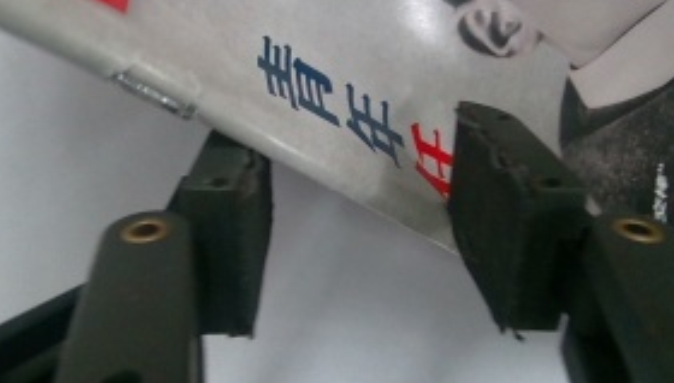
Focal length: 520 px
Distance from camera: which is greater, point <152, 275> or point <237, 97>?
Point <237, 97>

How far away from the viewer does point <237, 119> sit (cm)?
9.1 centimetres

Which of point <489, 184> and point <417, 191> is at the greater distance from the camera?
Point <417, 191>

